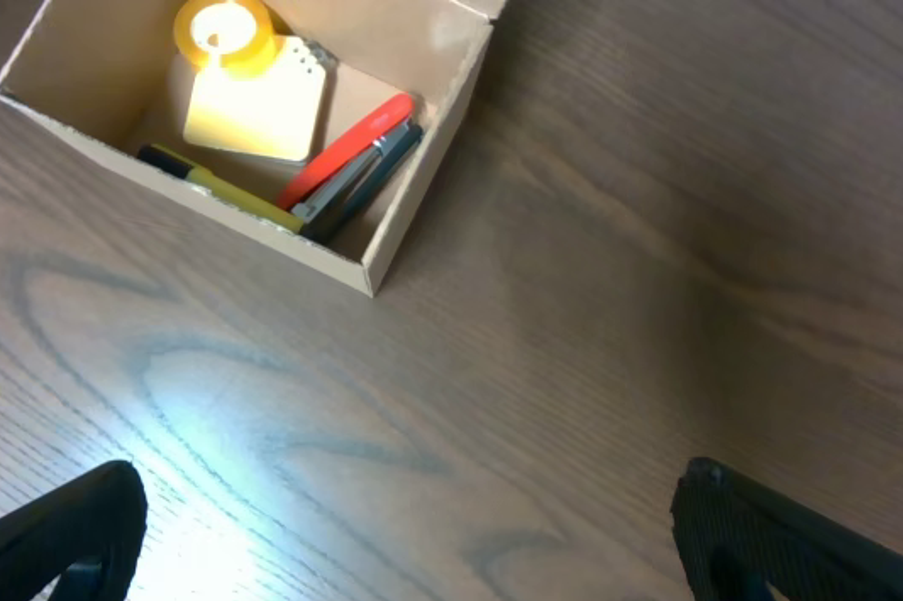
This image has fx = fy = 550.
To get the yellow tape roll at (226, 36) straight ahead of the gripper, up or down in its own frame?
It's up.
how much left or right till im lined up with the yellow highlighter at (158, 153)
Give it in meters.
Best guess: 0.146 m to the left.
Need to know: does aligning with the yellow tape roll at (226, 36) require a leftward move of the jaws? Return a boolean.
true
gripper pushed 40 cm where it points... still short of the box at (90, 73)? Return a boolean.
false
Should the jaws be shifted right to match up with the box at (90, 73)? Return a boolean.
false
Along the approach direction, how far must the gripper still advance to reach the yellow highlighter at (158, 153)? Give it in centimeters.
Something like 25.8 cm.
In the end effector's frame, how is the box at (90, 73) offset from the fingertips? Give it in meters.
You'd move 0.169 m to the left, 0.062 m up and 0.243 m forward.
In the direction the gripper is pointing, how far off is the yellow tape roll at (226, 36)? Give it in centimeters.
Roughly 29.6 cm.
